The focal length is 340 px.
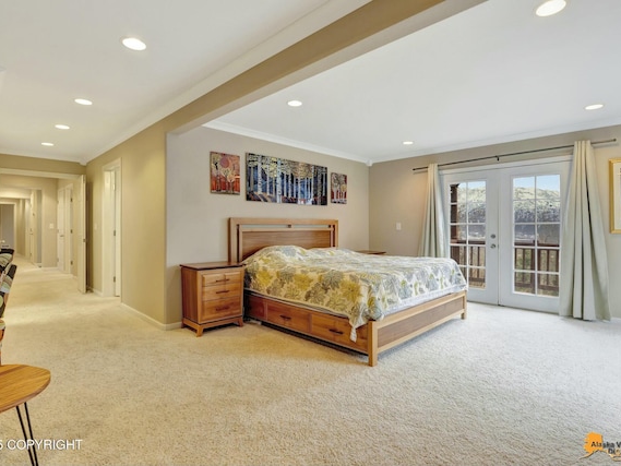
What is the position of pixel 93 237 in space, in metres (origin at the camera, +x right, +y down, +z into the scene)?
(-3.91, 0.08, 6.10)

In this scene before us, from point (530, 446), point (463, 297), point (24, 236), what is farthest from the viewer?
point (24, 236)

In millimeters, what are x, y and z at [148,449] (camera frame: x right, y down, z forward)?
(-838, 1121, 1755)

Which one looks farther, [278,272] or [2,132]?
[2,132]

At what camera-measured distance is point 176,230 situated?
3.91 meters

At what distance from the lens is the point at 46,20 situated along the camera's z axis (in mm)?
2168

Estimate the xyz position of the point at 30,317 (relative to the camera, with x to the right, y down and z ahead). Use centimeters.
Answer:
(-358, 107, 433)

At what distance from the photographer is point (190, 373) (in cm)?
267

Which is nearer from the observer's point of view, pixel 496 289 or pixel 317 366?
pixel 317 366

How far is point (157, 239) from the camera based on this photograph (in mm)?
3966

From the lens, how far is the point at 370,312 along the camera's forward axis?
9.44ft

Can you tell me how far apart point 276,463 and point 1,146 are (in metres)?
6.63

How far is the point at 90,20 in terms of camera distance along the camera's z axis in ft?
7.09

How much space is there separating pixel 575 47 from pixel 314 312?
9.83 ft

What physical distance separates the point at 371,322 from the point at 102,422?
199 centimetres

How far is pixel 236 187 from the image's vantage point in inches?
176

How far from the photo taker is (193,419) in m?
2.03

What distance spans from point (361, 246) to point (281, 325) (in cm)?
315

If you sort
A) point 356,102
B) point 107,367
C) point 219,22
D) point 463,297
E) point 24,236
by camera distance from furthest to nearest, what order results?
1. point 24,236
2. point 463,297
3. point 356,102
4. point 107,367
5. point 219,22

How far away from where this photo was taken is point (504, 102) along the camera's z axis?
3549mm

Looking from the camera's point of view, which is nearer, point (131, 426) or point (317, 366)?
point (131, 426)

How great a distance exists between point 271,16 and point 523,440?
2874 mm

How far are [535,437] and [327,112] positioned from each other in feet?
11.2
